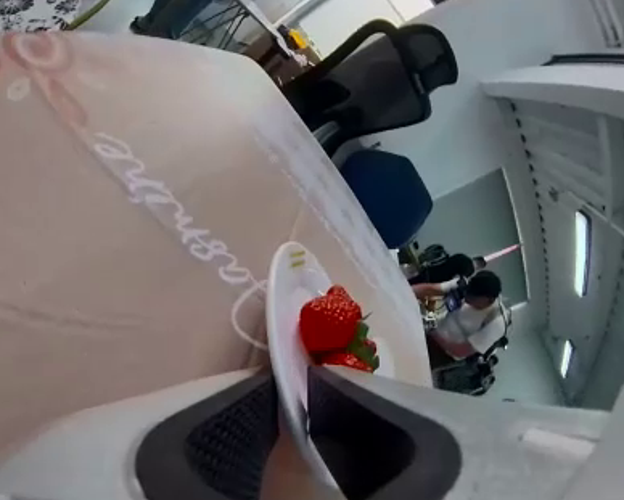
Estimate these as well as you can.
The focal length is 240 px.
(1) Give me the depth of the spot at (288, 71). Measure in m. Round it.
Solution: 2.25 m
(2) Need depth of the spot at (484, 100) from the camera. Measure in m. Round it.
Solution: 2.66 m
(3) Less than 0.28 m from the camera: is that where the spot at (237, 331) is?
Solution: yes
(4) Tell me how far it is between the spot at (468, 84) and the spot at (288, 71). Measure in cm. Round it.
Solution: 240 cm
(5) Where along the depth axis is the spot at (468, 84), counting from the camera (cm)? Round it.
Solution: 259 cm
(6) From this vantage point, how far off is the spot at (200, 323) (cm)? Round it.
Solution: 11 cm
